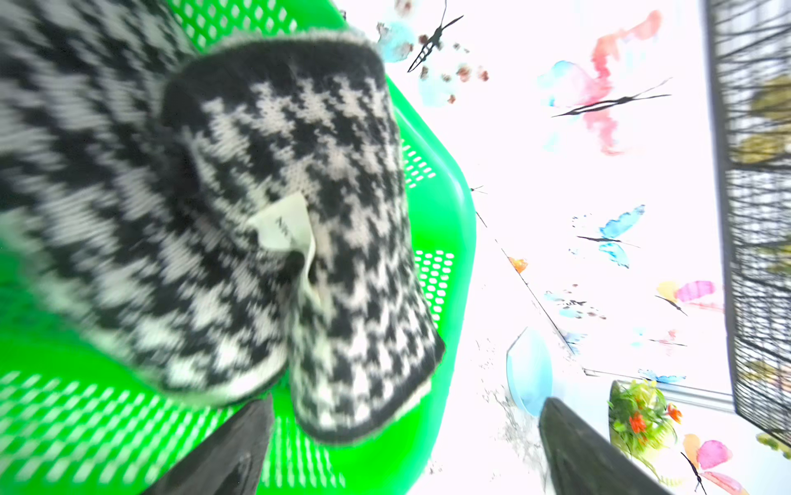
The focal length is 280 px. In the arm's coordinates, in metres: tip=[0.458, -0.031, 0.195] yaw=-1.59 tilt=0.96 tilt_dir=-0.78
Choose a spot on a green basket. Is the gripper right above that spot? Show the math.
Green basket: at (445, 214)
Spot straight below the gripper: (282, 363)
Offset right in the image ≈ 0.143 m
Offset up in the image ≈ 0.113 m
Image right, in the arm's axes = (cos(yaw), sin(yaw)) = (cos(-1.59), sin(-1.59)) = (-0.019, -1.000)
Image up, in the arm's axes = (-sin(yaw), cos(yaw)) = (1.000, -0.019)
Move = offset right · image right + offset up · image up = 0.143 · (-0.019, -1.000) + 0.113 · (1.000, -0.019) = (0.110, -0.145) m
Goal = tip + move = (0.458, -0.031) + (0.110, -0.145) = (0.568, -0.176) m
Length of the move = √(0.110² + (-0.145)²) = 0.182 m
Lined up (within 0.02 m)? 0.182 ≥ 0.02, so no
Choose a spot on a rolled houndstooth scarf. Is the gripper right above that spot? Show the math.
Rolled houndstooth scarf: at (299, 151)
Spot straight below the gripper: (282, 363)
Offset right in the image ≈ -0.026 m, after correcting for the viewing angle (in raw pixels, the point is right of the landing spot)
Offset up in the image ≈ 0.093 m
Image right, in the arm's axes = (cos(yaw), sin(yaw)) = (cos(-1.59), sin(-1.59)) = (-0.019, -1.000)
Image up, in the arm's axes = (-sin(yaw), cos(yaw)) = (1.000, -0.019)
Move = offset right · image right + offset up · image up = -0.026 · (-0.019, -1.000) + 0.093 · (1.000, -0.019) = (0.093, 0.024) m
Goal = tip + move = (0.458, -0.031) + (0.093, 0.024) = (0.551, -0.007) m
Length of the move = √(0.093² + 0.024²) = 0.096 m
Lined up (within 0.02 m)? 0.096 ≥ 0.02, so no
